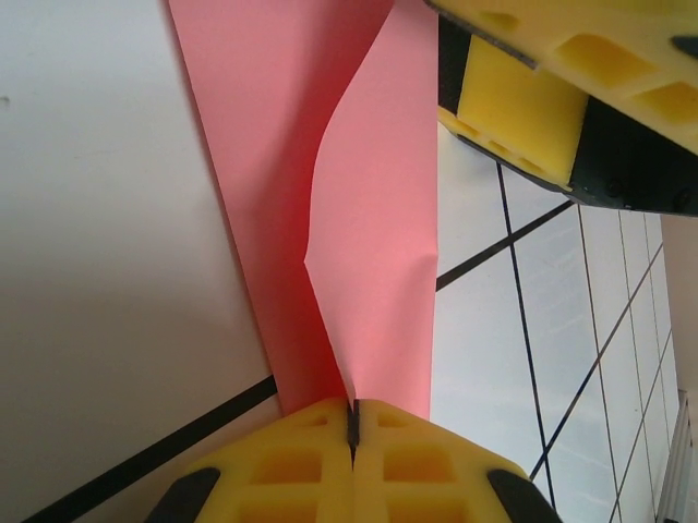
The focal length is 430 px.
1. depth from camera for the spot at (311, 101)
roughly 9.3 cm
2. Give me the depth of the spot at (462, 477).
roughly 6.1 cm
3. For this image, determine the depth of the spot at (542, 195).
roughly 20.6 cm
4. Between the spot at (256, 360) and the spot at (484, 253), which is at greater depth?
the spot at (484, 253)
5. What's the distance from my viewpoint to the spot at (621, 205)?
roughly 12.7 cm
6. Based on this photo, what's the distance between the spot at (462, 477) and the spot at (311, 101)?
roughly 7.7 cm
